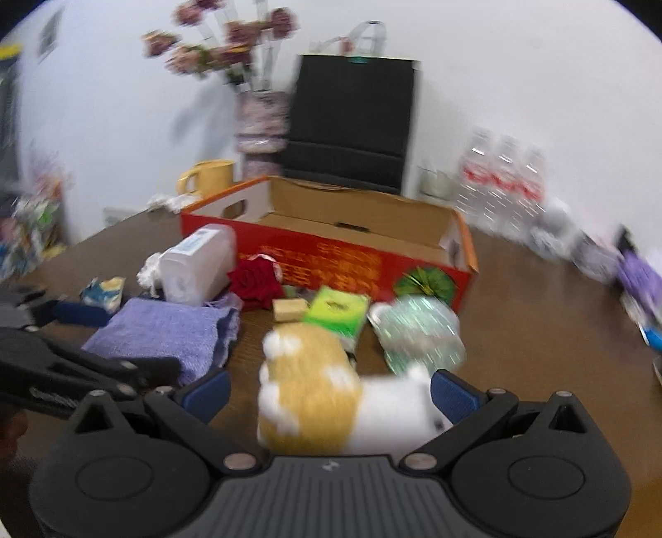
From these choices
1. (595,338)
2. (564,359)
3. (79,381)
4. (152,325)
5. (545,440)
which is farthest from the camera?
(595,338)

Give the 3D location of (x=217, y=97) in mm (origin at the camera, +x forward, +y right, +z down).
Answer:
(690, -325, -566)

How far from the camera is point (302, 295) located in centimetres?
31.1

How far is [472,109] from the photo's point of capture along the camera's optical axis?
0.525m

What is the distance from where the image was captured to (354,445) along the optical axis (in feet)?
0.488

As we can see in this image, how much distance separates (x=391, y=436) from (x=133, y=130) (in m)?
1.216

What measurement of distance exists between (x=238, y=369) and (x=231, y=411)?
0.041m

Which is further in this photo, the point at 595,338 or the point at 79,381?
the point at 595,338

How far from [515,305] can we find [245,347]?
341mm

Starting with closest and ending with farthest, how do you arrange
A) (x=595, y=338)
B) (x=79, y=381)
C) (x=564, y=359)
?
1. (x=79, y=381)
2. (x=564, y=359)
3. (x=595, y=338)

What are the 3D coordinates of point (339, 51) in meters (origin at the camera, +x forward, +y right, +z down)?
(0.507, 0.017, -0.532)

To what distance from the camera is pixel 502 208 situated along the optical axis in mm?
572

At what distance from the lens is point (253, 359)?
24.4 cm

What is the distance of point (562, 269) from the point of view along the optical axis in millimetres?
518

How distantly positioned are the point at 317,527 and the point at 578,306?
0.538 m

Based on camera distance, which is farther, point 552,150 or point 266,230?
point 552,150

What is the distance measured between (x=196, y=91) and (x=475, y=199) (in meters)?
0.821

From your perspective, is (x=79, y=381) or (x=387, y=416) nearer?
(x=79, y=381)

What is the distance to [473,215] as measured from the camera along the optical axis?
61.0 cm

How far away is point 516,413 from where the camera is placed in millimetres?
76

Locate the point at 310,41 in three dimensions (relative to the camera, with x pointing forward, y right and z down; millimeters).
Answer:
(544, -53, -613)

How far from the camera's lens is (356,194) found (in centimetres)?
48.1

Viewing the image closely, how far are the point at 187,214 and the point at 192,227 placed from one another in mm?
17
